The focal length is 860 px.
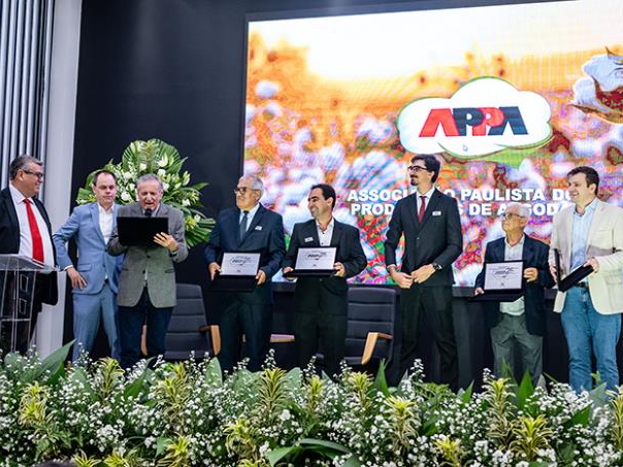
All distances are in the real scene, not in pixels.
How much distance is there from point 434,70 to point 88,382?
16.3ft

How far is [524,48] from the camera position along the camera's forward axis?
6638mm

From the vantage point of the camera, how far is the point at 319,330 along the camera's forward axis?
5408 mm

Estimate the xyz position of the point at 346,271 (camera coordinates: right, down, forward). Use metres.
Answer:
(0.21, 0.24, 5.35)

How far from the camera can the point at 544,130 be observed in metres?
6.49

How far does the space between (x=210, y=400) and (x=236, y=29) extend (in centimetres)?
569

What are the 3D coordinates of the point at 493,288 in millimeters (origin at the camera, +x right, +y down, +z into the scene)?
(1128, 339, 5337)

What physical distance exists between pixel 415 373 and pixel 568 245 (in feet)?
11.0

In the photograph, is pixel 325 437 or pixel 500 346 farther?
pixel 500 346

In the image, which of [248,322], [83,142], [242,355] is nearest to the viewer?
[248,322]

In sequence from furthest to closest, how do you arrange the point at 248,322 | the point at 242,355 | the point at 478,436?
1. the point at 242,355
2. the point at 248,322
3. the point at 478,436

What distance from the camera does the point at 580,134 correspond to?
21.0 feet

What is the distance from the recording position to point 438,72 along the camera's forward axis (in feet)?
22.3

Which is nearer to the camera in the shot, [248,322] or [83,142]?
[248,322]

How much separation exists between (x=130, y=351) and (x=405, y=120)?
9.55 feet

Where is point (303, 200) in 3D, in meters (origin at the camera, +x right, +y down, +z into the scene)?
(-0.06, -0.27, 6.94)

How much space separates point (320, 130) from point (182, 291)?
68.5 inches

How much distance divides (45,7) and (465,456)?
6.78 meters

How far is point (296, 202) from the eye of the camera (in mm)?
6948

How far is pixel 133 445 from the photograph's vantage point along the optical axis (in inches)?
87.8

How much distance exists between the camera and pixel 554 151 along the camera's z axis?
6.45m

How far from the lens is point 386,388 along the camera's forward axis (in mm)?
2167

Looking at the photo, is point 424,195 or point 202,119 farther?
point 202,119
